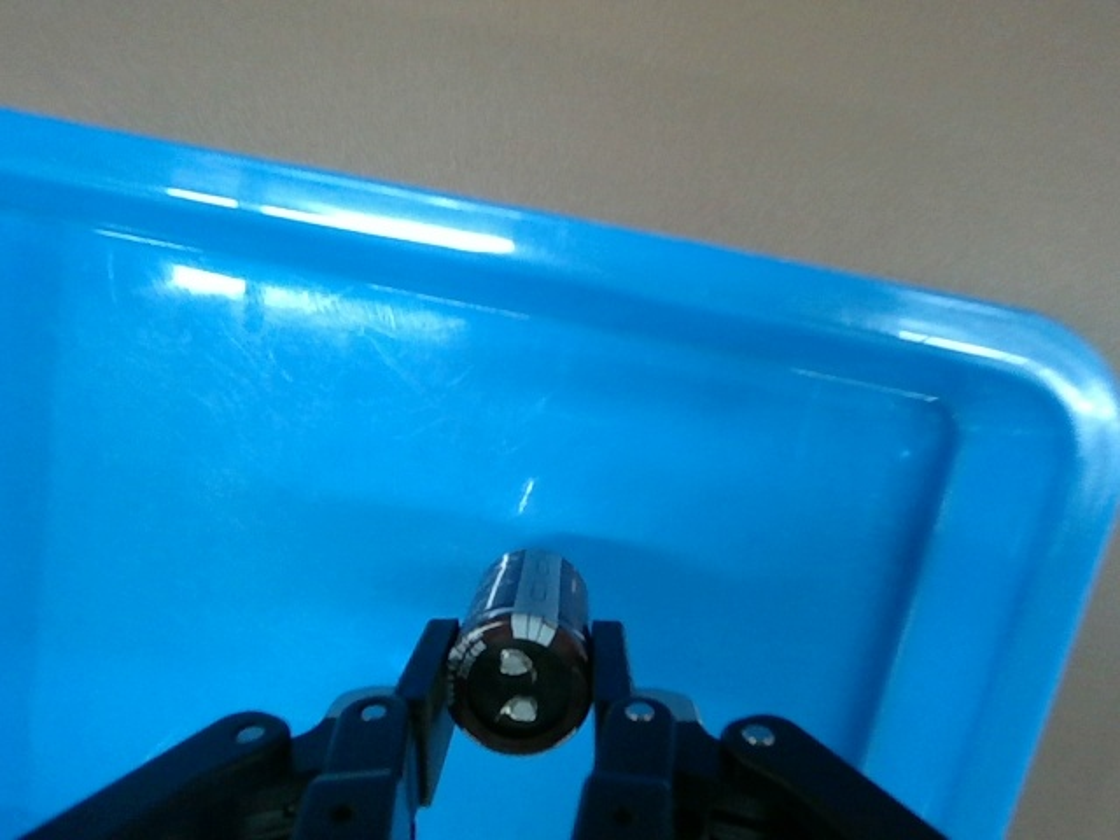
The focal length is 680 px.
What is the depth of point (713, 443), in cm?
18.9
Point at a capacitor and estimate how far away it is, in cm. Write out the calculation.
Position in the image: (518, 669)
Edges: (450, 651), (587, 651)
Span in pixels = 587 - 450 = 137 px
Real span ~ 2.7 cm
Distance from the camera = focal length * real span / span in pixels = 680 * 2.7 / 137 = 13.4 cm
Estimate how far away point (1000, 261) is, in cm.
17.9
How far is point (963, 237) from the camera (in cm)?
17.9
